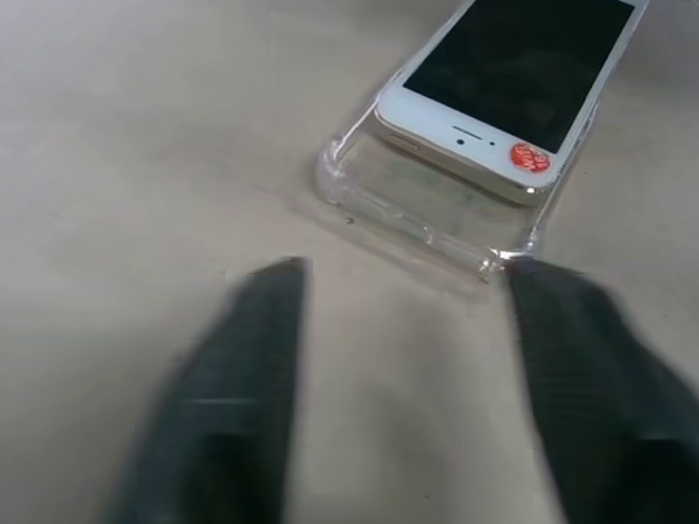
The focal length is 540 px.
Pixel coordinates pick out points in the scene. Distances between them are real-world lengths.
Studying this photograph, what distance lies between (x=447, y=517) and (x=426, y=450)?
0.012m

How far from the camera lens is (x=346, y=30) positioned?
0.183 m

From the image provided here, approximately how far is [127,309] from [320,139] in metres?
0.072

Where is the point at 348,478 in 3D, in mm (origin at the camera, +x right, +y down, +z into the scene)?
(0, 38, 96)

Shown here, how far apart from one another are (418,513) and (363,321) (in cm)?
4.2

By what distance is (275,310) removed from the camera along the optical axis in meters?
0.079

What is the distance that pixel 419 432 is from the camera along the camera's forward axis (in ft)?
0.341

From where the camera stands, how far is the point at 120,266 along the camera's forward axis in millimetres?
121

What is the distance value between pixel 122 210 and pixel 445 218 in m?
0.081

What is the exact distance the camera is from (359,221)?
14.1cm

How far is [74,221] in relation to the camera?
12.7cm

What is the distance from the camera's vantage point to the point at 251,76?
165mm

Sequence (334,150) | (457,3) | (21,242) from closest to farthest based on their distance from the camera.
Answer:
(21,242) → (334,150) → (457,3)

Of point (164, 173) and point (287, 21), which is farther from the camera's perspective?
point (287, 21)

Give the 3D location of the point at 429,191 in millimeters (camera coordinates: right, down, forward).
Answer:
(22, -19, 146)

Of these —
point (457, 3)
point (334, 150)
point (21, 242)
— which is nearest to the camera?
point (21, 242)

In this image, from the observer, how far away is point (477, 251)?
13.4cm

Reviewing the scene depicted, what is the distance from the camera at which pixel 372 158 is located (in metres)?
0.151

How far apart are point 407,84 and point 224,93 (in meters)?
0.054

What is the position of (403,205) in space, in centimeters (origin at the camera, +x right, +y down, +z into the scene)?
(1.4, -1.5, 14.5)

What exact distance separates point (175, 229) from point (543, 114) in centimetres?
10.6

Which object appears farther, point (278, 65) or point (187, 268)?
point (278, 65)

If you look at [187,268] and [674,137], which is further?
[674,137]
